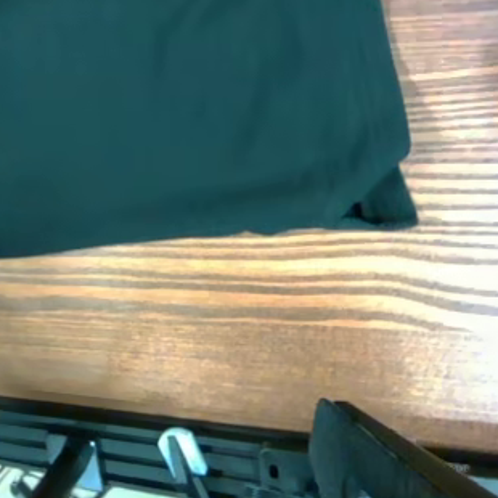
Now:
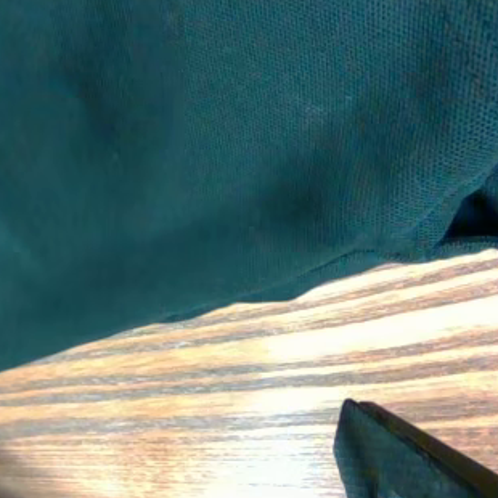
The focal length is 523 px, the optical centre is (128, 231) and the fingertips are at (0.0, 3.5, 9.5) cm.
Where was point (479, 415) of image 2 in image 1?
[329, 319]
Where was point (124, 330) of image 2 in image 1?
[171, 238]
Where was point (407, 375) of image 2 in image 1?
[305, 292]
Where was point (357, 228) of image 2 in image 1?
[315, 206]
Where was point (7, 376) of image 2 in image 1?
[62, 261]
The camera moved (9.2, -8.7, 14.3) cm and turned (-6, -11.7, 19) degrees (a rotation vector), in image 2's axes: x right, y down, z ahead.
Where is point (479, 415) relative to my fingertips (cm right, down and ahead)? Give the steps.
Same point in image 1: (329, 319)
Lens distortion: small
Without the rotation = (329, 319) rotated by (6, 11.7, -19) degrees = (472, 175)
Parallax in y = 175 - 415 = -240 px
Pixels from centre = 175 - 231 = -56 px
Depth = (focal length * move down - pixels from centre * move ahead) / parallax = (523 * (-8.7) - (-56) * 14.3) / (-240) = (-4550.1 - (-800.8)) / (-240) = -3749.3 / (-240) = 15.6 cm
Right of the camera: about 10.6 cm
Down from the camera: about 5.6 cm
From the fingertips = (right, down, depth) - fingertips = (10.6, 5.6, 15.6) - (0.0, 3.5, 9.5) = (10.6, 2.1, 6.1) cm
If I closed now, would that point be between the fingertips? no
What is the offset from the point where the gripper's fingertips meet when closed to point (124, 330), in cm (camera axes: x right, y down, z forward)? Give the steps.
Same point in image 1: (171, 238)
Lens distortion: small
Without the rotation = (171, 238) rotated by (6, 11.7, -19) degrees = (271, 150)
Parallax in y = 150 - 330 = -180 px
Pixels from centre = 150 - 231 = -81 px
Depth = (focal length * move down - pixels from centre * move ahead) / parallax = (523 * (-8.7) - (-81) * 14.3) / (-180) = (-4550.1 - (-1158.3)) / (-180) = -3391.8 / (-180) = 18.8 cm
Right of the camera = (x - centre x) * depth / focal length = (124 - 128) * 18.8 / 523 = -0.1 cm
Down from the camera = (y - centre y) * depth / focal length = (330 - 231) * 18.8 / 523 = 3.6 cm
From the fingertips = (right, down, depth) - fingertips = (-0.1, 3.6, 18.8) - (0.0, 3.5, 9.5) = (-0.1, 0.1, 9.3) cm
If I closed now, would that point be between the fingertips? no
